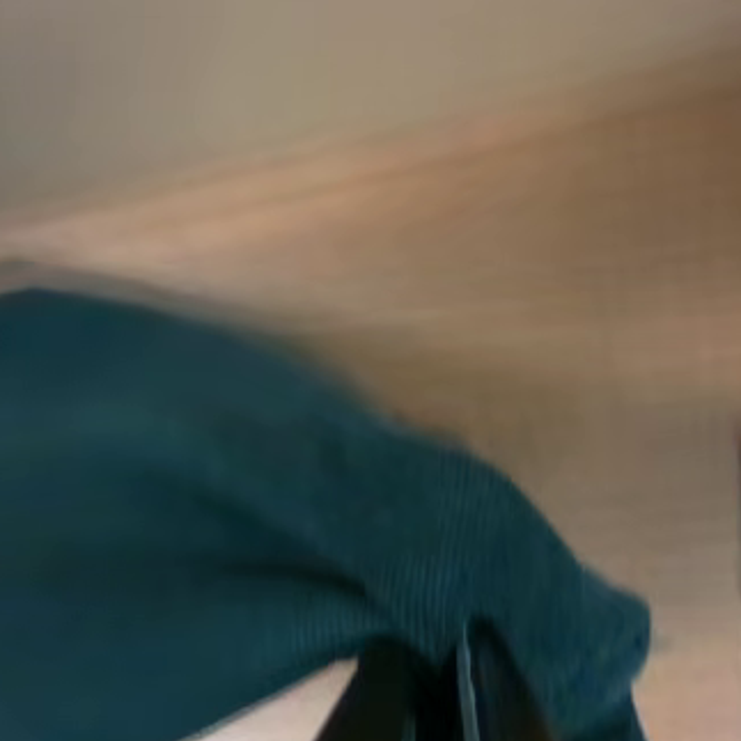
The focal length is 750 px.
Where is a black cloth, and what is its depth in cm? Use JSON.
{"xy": [67, 519], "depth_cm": 40.0}
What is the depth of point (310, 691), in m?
0.371
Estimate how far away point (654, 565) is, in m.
0.357
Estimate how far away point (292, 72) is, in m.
0.380
